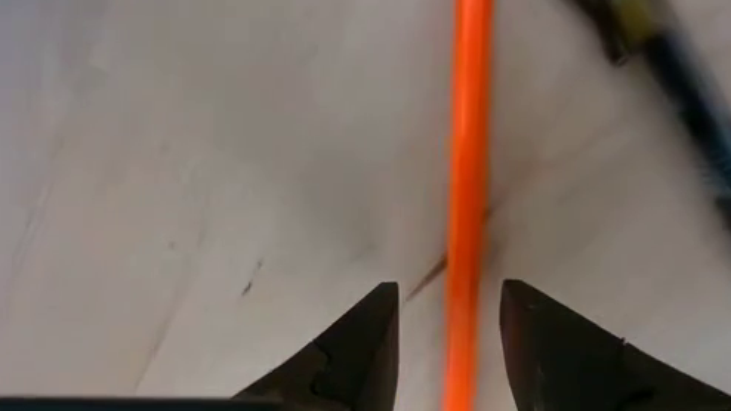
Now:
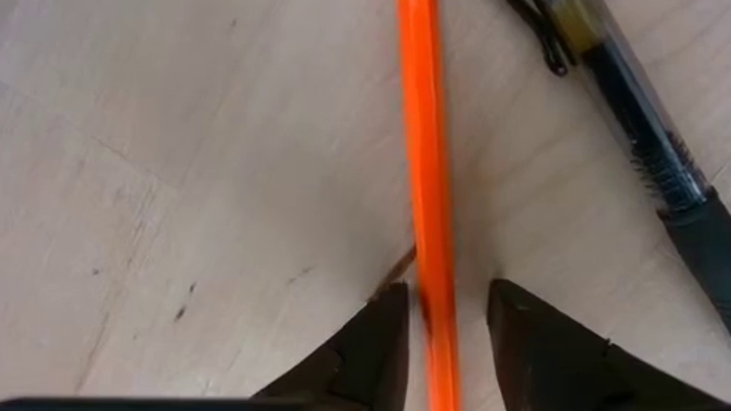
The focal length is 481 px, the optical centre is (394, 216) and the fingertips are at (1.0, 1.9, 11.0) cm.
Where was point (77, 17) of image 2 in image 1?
[164, 21]
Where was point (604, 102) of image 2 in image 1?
[661, 91]
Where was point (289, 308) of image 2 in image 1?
[345, 287]
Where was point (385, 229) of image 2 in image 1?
[440, 214]
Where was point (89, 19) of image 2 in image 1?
[175, 23]
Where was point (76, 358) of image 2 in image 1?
[150, 331]
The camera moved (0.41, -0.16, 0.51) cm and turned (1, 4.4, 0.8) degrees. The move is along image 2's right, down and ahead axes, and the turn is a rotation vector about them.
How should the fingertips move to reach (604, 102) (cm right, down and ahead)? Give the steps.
Same point in image 1: (661, 91)
Lens distortion: small
Without the rotation = (661, 91) rotated by (-1, -4.4, -0.8) degrees = (612, 101)
Parallax in x = 612 − 604 = 8 px, too small to triangulate
Depth by eye ≈ 9.2 cm
Right of the camera = (x − centre x) × depth / focal length = (604 − 394) × 9.2 / 481 = 4.0 cm
Down from the camera = (y − centre y) × depth / focal length = (102 − 216) × 9.2 / 481 = -2.2 cm
Offset = (right, down, depth) − fingertips = (4.0, -2.2, 9.2) − (1.0, 1.9, 11.0) = (3.0, -4.1, -1.8) cm
Between the fingers? no
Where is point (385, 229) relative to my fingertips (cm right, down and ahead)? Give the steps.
Same point in image 1: (440, 214)
Lens distortion: small
Without the rotation = (440, 214) rotated by (-1, -4.4, -0.8) degrees = (403, 222)
Parallax in x = 403 − 385 = 18 px
Pixels from centre = 403 − 394 = 9 px
Depth = (focal length × move right − pixels from centre × move ahead) / parallax = (481 × 0.41 − 9 × 0.51) / 18 = (197.21 − 4.59) / 18 = 192.62 / 18 = 10.7 cm
Right of the camera = (x − centre x) × depth / focal length = (385 − 394) × 10.7 / 481 = -0.2 cm
Down from the camera = (y − centre y) × depth / focal length = (229 − 216) × 10.7 / 481 = 0.3 cm
Offset = (right, down, depth) − fingertips = (-0.2, 0.3, 10.7) − (1.0, 1.9, 11.0) = (-1.2, -1.6, -0.3) cm
Between the fingers? maybe
